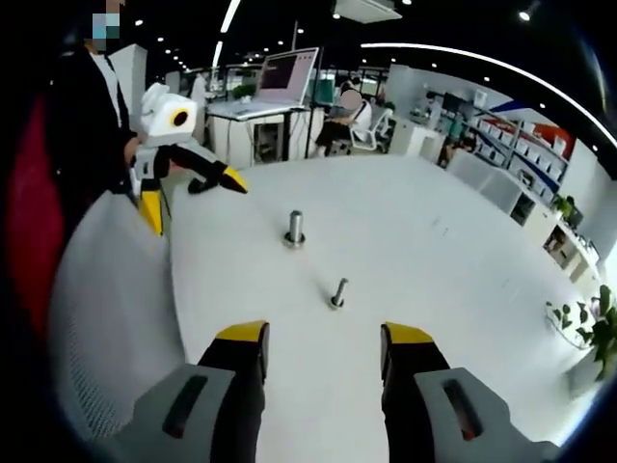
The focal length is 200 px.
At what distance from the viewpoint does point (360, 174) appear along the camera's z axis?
648 millimetres

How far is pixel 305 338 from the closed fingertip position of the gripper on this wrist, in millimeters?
129

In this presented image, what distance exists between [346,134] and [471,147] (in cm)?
315.6

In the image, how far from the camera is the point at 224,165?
0.27 meters

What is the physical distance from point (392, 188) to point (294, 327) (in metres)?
0.52

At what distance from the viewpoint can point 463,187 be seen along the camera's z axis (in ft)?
2.53

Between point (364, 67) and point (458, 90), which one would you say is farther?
point (364, 67)

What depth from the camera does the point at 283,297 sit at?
0.907 ft

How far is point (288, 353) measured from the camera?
21.5 cm

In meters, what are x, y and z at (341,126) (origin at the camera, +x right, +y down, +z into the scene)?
(0.278, -1.216, 2.046)

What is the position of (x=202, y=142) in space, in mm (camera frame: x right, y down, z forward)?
(-2075, -1699, 3018)

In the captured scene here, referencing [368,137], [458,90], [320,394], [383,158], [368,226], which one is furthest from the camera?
[458,90]

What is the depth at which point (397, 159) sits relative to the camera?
34.01 inches

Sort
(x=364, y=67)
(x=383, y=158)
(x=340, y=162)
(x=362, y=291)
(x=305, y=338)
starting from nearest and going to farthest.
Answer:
(x=305, y=338) → (x=362, y=291) → (x=340, y=162) → (x=383, y=158) → (x=364, y=67)

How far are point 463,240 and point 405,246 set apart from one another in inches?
8.21

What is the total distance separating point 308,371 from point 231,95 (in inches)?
167.18

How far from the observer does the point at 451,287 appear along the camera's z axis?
0.32m

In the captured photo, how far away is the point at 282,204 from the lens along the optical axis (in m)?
0.45

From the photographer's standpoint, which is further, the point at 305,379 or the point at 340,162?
the point at 340,162

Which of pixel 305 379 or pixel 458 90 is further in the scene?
pixel 458 90

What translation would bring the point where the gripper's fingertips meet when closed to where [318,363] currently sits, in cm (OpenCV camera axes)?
(-0.2, 9.0, 8.4)

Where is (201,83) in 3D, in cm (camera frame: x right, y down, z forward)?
(-198.0, -259.9, 232.7)

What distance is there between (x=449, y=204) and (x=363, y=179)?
31.4 cm

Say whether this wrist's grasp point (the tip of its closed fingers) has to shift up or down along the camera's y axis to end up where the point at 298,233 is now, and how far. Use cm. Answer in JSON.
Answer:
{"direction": "up", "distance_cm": 6.5}

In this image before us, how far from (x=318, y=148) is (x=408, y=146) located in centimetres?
161.0

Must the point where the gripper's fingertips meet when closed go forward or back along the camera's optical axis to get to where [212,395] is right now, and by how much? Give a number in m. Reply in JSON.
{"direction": "back", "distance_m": 0.081}

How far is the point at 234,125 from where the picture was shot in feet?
5.84
